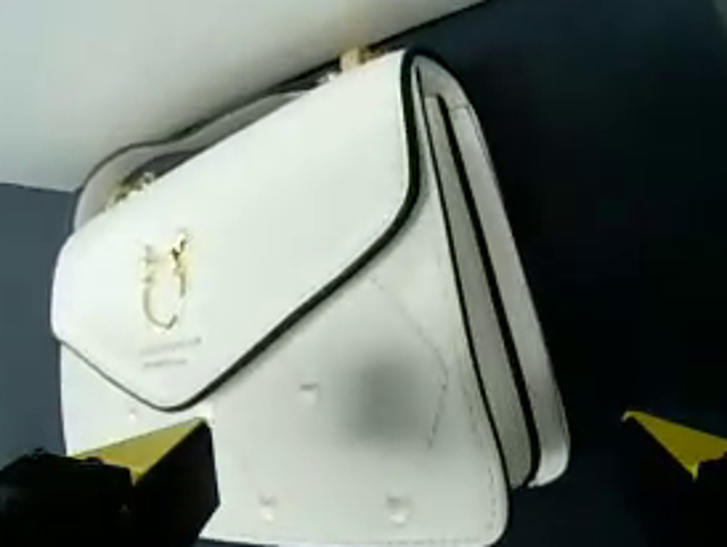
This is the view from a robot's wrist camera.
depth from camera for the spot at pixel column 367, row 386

136 millimeters

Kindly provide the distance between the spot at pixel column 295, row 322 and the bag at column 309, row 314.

5 millimeters

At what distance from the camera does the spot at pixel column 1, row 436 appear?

425 millimeters

